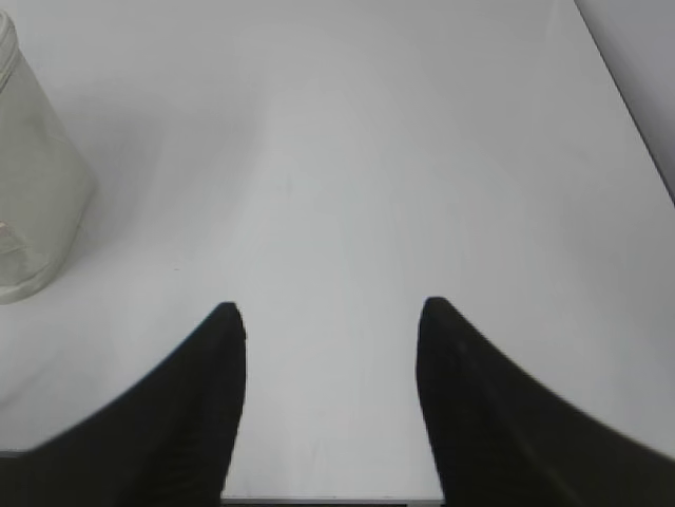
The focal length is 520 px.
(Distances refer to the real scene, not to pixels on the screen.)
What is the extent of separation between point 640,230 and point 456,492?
375 millimetres

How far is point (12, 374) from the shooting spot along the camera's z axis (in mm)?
337

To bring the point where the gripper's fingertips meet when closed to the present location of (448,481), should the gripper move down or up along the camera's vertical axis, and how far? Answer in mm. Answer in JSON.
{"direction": "down", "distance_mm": 22}

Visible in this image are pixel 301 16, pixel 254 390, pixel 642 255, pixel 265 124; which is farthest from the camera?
pixel 301 16

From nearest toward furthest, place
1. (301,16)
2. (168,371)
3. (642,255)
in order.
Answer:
(168,371)
(642,255)
(301,16)

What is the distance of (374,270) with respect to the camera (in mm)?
382

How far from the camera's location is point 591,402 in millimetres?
327

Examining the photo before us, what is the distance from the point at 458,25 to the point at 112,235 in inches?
15.95

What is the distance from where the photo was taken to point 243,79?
50.4cm

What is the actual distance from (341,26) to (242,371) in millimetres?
507

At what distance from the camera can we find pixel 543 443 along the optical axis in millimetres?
66

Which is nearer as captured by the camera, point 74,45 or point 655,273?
point 655,273

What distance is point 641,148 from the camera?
0.45 metres

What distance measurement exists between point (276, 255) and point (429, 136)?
0.586 feet

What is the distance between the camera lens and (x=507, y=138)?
1.507ft

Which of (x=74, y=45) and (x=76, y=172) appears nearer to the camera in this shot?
(x=76, y=172)

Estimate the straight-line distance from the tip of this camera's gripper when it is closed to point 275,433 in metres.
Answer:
0.22

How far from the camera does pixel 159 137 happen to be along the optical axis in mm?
458

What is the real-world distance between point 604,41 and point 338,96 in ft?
1.00

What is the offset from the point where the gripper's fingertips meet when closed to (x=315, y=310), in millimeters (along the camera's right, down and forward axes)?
(-16, 28, 242)

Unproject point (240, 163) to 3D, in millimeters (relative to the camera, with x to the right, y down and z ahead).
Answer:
(-85, -61, 442)

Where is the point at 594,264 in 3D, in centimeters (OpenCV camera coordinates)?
(18.8, 2.2, 38.5)

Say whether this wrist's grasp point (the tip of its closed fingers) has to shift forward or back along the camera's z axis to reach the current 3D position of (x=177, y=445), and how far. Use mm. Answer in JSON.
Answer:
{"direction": "back", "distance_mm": 49}

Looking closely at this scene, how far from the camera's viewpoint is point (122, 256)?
0.39m

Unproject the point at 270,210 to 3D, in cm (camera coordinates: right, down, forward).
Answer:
(-5.5, -1.9, 41.3)

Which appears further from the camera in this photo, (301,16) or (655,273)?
(301,16)

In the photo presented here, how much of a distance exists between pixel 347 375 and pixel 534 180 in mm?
228
